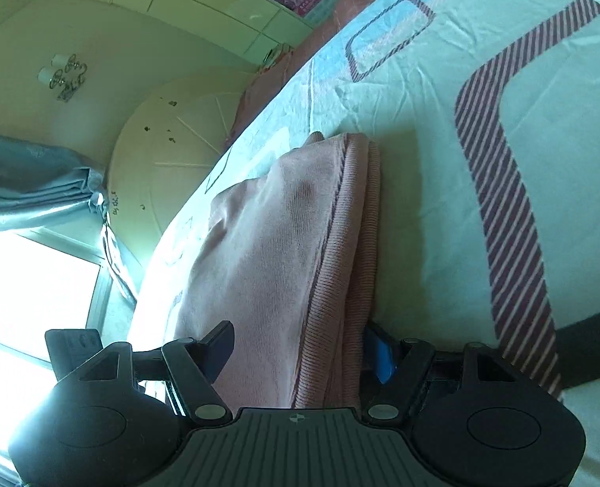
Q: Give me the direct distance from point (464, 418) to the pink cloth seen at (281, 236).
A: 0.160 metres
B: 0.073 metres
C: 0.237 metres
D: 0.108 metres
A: A
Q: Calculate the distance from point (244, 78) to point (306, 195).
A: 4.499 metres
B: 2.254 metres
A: B
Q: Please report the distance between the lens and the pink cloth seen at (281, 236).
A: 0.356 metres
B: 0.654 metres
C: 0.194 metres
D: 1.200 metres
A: C
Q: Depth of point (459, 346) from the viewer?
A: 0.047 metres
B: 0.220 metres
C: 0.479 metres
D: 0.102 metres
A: D
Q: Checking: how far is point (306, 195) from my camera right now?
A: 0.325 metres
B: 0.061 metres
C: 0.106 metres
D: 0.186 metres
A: D
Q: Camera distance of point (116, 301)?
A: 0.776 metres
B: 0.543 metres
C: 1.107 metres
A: C
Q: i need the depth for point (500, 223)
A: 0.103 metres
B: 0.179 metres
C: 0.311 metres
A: A
